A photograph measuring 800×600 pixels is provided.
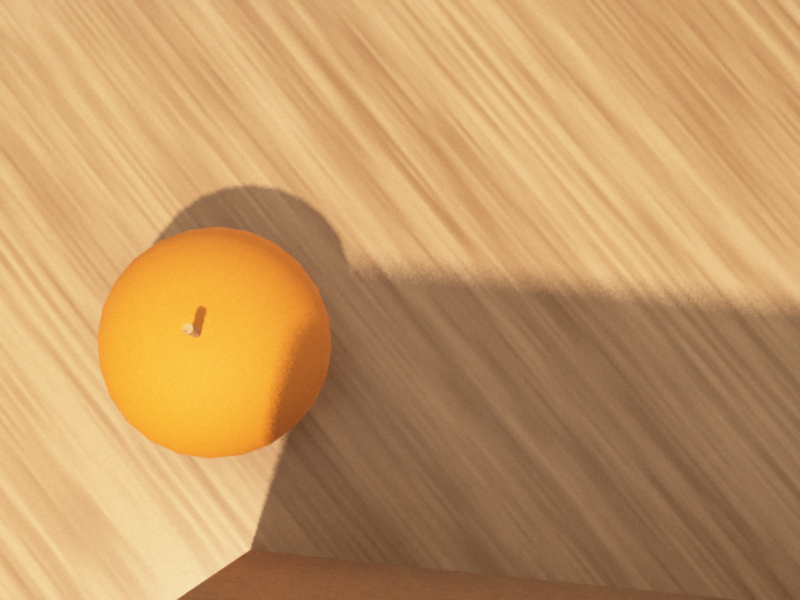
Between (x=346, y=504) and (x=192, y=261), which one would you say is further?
(x=346, y=504)

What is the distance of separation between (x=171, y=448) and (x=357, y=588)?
0.207ft

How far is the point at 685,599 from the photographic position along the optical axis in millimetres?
309

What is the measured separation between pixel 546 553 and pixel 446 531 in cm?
2.9

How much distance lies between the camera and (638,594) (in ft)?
1.018

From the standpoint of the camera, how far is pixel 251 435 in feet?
0.943

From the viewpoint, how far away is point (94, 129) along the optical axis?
34.0 centimetres

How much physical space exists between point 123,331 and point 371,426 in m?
0.082

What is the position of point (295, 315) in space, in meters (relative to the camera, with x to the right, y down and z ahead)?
(-0.026, 0.004, 0.285)

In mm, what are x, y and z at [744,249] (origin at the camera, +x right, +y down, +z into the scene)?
(101, -15, 334)

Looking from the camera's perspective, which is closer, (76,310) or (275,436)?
(275,436)

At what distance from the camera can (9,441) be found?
0.329m

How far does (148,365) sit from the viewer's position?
0.277m

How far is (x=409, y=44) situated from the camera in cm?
34.2

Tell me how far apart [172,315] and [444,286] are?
3.50 inches

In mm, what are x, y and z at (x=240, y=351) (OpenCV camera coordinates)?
(-39, 13, 277)

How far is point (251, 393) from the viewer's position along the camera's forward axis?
0.279 metres

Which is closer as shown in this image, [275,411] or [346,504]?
[275,411]

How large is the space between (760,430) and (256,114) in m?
0.174

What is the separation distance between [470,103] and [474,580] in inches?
5.45

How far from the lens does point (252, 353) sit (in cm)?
27.7
